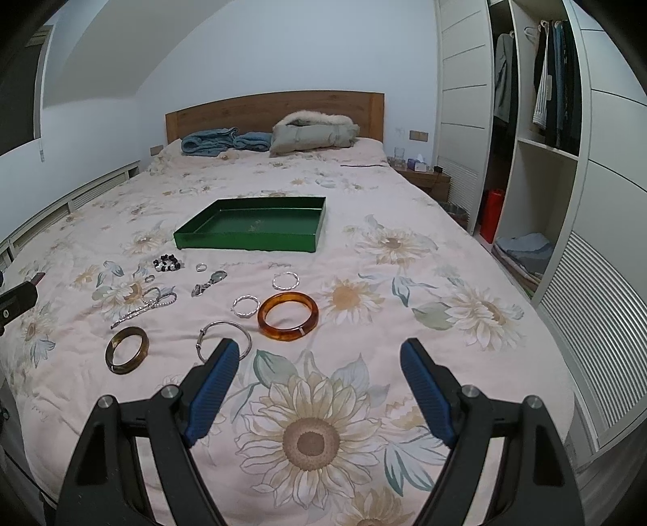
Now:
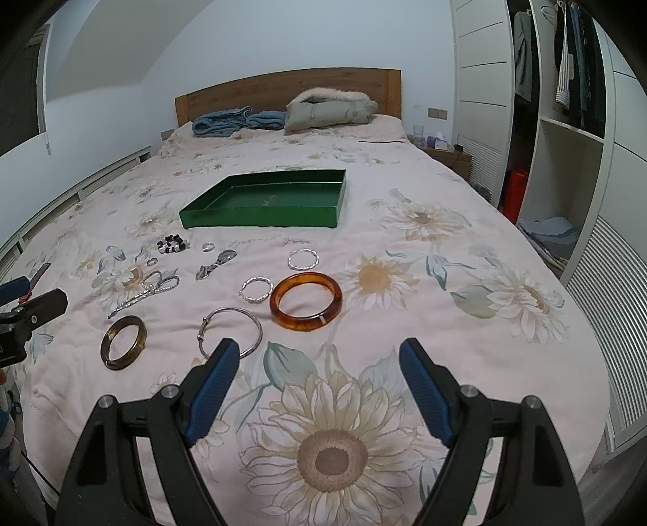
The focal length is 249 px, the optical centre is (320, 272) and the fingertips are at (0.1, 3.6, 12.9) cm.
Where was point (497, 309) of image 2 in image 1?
[454, 322]
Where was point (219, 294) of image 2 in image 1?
[213, 310]
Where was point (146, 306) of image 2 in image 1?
[148, 318]
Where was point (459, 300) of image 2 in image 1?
[419, 315]
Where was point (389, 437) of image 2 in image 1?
[357, 425]
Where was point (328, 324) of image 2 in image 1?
[306, 335]
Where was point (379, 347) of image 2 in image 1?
[348, 353]
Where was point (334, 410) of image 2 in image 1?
[311, 403]
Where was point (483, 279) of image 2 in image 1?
[442, 297]
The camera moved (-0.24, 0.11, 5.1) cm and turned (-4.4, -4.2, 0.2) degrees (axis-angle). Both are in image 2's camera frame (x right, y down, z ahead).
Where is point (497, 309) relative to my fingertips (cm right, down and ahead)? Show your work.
In image 1: (454, 322)
Lens distortion: too large to triangulate
Depth ≈ 21.8 cm
Right of the camera ≈ 19.2 cm
Down from the camera ≈ 4.0 cm
From the fingertips = (right, down, depth) - fingertips = (19.2, 4.0, 21.8) - (0.1, 3.6, 12.9) = (19.1, 0.4, 8.9) cm
Would the fingertips close on that exact spot? no
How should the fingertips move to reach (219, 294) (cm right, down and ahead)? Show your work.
In image 1: (213, 310)
Lens distortion: too large to triangulate
Depth ≈ 28.1 cm
Right of the camera ≈ -12.0 cm
Down from the camera ≈ 2.6 cm
From the fingertips = (right, down, depth) - fingertips = (-12.0, 2.6, 28.1) - (0.1, 3.6, 12.9) = (-12.1, -1.0, 15.2) cm
Would the fingertips close on that exact spot? no
